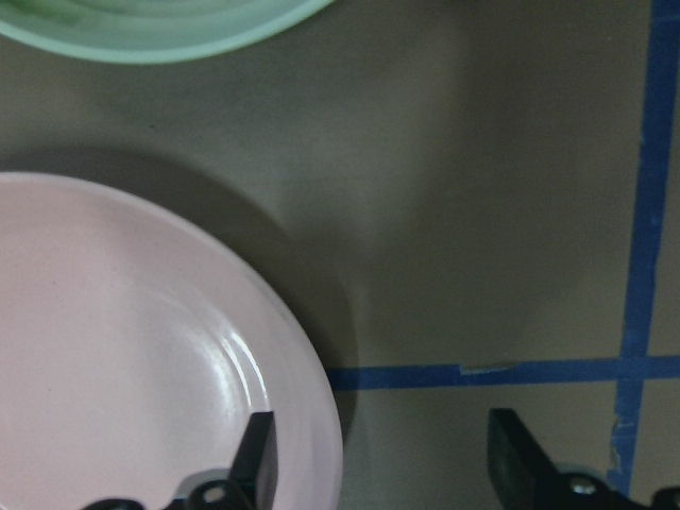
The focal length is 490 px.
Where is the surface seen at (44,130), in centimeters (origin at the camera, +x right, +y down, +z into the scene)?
(-10.2, -4.4, 16.8)

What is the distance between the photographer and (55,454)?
0.676ft

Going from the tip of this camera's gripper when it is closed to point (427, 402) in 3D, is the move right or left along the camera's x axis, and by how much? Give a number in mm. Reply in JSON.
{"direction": "right", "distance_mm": 21}

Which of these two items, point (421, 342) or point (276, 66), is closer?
point (276, 66)

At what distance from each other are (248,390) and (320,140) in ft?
0.325

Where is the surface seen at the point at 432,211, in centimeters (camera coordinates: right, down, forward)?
(3.1, -1.6, 17.1)

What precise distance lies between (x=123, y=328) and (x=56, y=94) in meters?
0.086

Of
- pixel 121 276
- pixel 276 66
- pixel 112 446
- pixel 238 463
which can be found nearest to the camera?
pixel 238 463

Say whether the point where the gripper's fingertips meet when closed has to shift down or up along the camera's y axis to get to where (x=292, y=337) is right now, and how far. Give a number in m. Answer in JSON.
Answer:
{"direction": "up", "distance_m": 0.030}

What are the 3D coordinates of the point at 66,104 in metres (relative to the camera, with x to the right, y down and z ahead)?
(-0.093, -0.051, 0.165)

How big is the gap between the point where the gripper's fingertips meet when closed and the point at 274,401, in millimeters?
48

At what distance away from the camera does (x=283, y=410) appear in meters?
0.187

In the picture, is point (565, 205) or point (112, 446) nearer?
point (565, 205)

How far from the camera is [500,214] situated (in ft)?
0.556

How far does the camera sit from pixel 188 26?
5.58 inches

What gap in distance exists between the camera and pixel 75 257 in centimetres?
17.7

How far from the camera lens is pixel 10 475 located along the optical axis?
0.688ft

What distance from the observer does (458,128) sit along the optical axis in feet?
0.530

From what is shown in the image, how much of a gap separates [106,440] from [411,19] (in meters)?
0.197

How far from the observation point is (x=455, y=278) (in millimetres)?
178

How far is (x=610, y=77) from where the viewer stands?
0.154 m

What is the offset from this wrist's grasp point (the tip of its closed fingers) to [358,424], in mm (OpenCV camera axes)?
(-6, 10, 38)

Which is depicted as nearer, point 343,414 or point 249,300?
point 249,300

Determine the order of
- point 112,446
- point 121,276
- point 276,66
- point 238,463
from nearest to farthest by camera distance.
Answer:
point 238,463 → point 276,66 → point 121,276 → point 112,446

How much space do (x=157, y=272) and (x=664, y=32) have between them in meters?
0.182

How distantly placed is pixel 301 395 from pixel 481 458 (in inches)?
3.18

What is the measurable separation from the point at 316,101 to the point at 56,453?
179 mm
